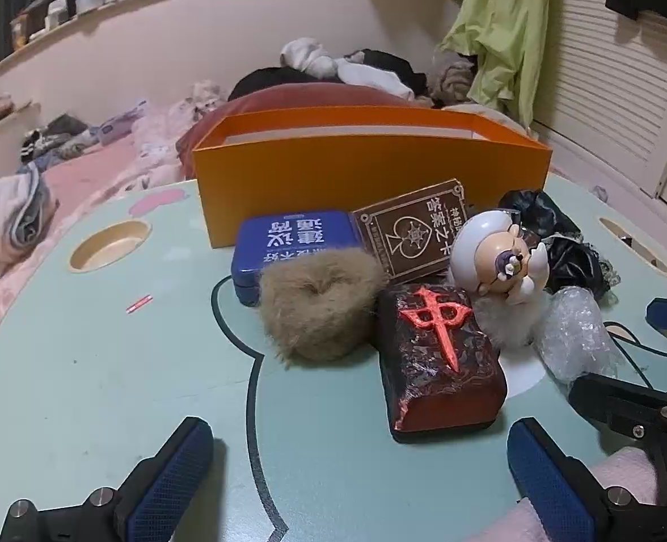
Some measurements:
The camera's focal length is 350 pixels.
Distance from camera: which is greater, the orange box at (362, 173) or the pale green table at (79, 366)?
The more distant is the orange box.

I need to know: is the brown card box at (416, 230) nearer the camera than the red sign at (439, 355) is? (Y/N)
N.

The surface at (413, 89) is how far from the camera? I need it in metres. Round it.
1.13 m.

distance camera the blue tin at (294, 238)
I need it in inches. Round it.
Around 7 in.

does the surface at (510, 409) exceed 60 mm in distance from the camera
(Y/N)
Y.

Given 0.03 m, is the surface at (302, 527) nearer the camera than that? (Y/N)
N.

